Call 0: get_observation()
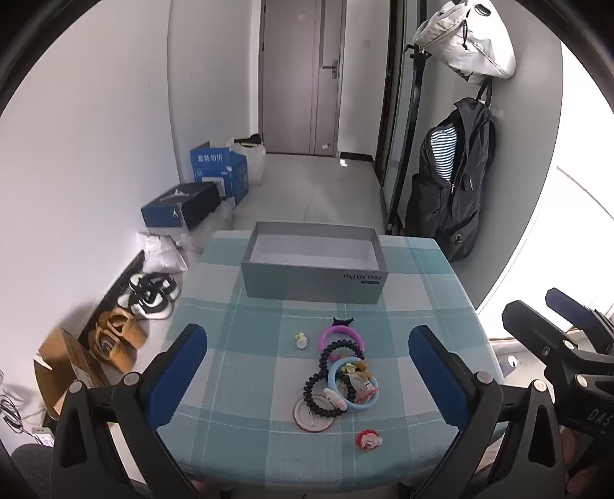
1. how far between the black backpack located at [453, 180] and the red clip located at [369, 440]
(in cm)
Approx. 55 cm.
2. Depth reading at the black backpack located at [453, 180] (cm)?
Approx. 47 cm.
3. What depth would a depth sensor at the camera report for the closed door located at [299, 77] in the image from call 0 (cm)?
Approx. 185 cm.
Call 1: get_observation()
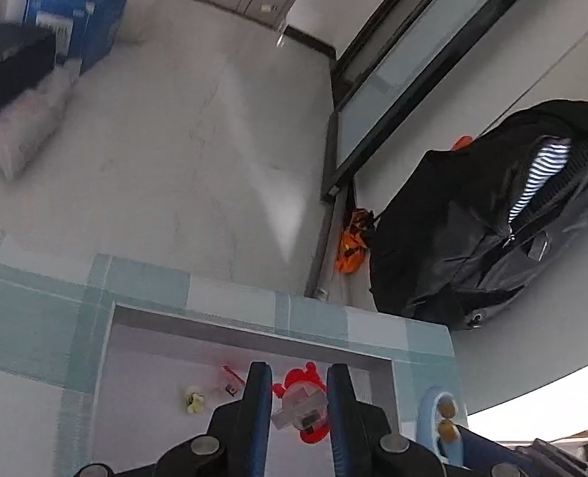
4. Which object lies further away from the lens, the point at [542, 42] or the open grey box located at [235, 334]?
The point at [542, 42].
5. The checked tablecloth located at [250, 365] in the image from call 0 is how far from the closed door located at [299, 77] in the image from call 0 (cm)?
Approx. 255 cm.
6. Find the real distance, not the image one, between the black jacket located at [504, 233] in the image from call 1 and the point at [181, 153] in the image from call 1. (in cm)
Approx. 85 cm.
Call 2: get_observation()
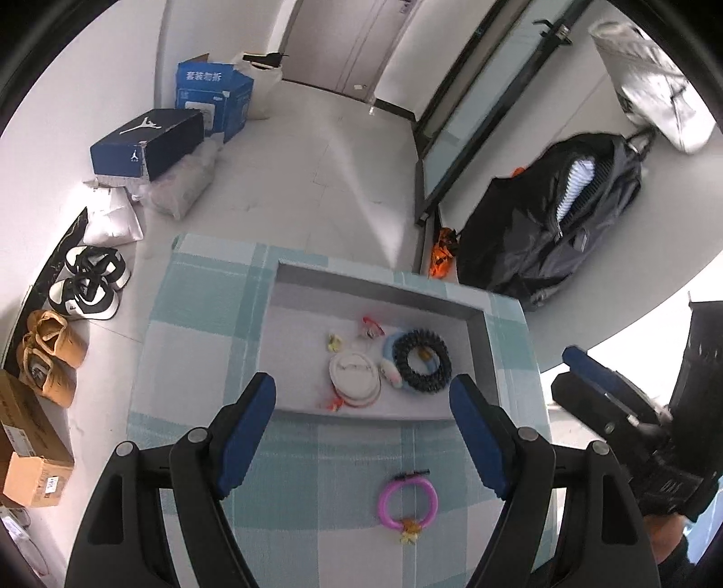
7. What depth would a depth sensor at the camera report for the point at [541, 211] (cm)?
Approx. 34 cm.
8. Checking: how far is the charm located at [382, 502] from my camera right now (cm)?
Approx. 17 cm.
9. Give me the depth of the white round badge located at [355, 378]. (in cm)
Approx. 22 cm.
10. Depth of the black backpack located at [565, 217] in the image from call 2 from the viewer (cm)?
Approx. 37 cm.
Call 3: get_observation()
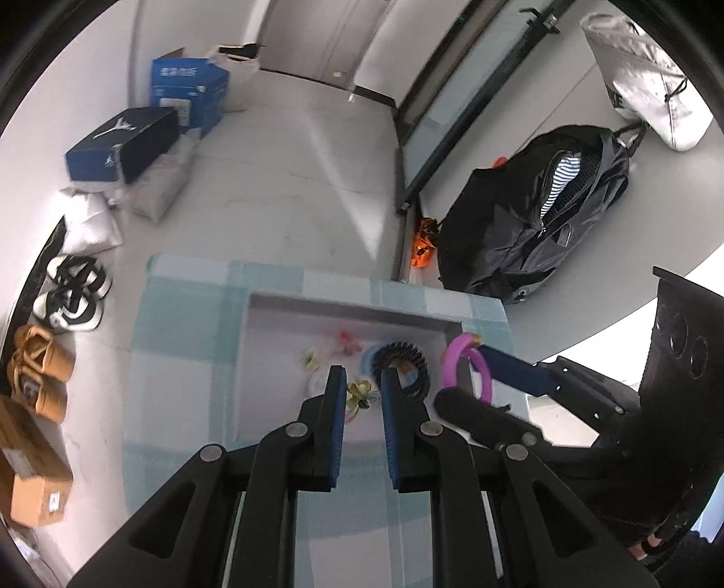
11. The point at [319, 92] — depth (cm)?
Approx. 151 cm.
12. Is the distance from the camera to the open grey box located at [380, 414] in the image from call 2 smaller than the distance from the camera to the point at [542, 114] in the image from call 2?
Yep.
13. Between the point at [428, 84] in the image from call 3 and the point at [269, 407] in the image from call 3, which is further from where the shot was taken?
The point at [428, 84] in the image from call 3.
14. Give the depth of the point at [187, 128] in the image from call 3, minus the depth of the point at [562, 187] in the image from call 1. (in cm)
43 cm.
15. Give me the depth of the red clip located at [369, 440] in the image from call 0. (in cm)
Approx. 17 cm.
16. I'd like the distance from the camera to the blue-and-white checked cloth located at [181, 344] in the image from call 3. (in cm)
Approx. 19 cm.
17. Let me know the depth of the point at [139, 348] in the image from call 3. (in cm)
Approx. 17 cm.
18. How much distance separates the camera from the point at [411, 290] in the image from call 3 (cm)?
Approx. 32 cm.
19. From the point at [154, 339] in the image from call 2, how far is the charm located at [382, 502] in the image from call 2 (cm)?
Approx. 22 cm.
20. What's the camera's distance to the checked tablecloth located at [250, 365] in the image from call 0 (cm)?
Approx. 24 cm.
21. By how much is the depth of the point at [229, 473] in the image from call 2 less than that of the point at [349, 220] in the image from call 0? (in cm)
128 cm.
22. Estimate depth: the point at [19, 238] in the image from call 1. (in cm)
Approx. 60 cm.
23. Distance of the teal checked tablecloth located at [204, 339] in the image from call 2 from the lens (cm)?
Approx. 19 cm.
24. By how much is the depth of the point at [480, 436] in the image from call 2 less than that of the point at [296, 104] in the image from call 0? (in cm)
197 cm.
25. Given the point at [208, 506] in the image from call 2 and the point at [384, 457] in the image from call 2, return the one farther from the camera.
The point at [384, 457] in the image from call 2.
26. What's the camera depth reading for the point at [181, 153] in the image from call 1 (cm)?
Approx. 98 cm.
